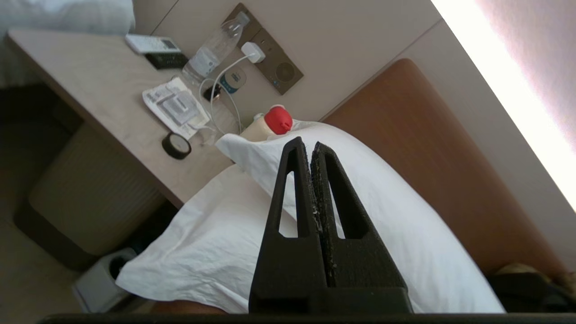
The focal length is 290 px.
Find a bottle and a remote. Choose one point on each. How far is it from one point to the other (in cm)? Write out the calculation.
Bottle: pixel (221, 43), depth ≈ 82.9 cm
Remote: pixel (163, 60), depth ≈ 79.3 cm
Difference across the image ≈ 16.3 cm
Depth difference = 82.9 − 79.3 = 3.6 cm
Total distance = √(difference across the image² + depth difference²) = √(16.3² + 3.6²) = 16.7 cm
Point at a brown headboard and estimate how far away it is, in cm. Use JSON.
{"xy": [397, 116], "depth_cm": 85.3}
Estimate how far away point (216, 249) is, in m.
0.465
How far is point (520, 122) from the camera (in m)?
0.859
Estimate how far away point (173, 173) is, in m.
0.556
